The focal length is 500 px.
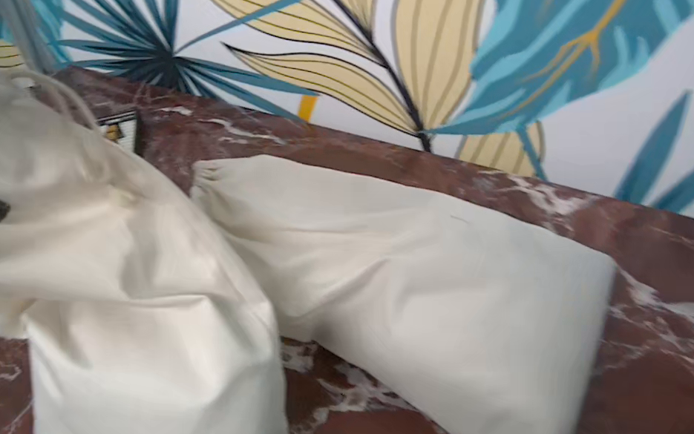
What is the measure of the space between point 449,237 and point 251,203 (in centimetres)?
12.9

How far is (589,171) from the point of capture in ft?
1.720

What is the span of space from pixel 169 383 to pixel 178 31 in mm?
513

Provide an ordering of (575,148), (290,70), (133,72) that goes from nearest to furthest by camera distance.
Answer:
(575,148), (290,70), (133,72)

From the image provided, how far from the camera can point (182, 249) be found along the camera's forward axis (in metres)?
0.239

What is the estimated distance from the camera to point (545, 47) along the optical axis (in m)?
0.472

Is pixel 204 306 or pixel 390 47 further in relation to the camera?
pixel 390 47

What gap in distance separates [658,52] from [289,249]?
32.6 centimetres

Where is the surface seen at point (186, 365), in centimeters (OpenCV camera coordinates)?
(-7.7, 6.6, 23.0)

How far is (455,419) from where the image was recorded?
1.066 ft

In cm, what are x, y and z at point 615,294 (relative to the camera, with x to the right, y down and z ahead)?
(19.6, 5.4, 43.8)

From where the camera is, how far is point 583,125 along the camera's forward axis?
50.1 cm

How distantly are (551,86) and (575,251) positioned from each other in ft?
0.558

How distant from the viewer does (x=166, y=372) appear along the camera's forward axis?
22.6 centimetres

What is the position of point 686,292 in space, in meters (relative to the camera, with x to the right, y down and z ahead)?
(0.243, 0.051, 0.440)

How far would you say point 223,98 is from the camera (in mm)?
655

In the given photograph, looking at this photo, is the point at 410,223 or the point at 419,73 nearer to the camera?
the point at 410,223

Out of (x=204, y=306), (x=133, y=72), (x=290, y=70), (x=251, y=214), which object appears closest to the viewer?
(x=204, y=306)

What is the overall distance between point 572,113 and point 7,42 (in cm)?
81.1

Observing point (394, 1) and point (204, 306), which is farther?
point (394, 1)

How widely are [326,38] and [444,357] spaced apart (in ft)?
1.155

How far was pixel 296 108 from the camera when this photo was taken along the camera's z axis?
2.019ft

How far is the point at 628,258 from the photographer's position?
1.517 feet
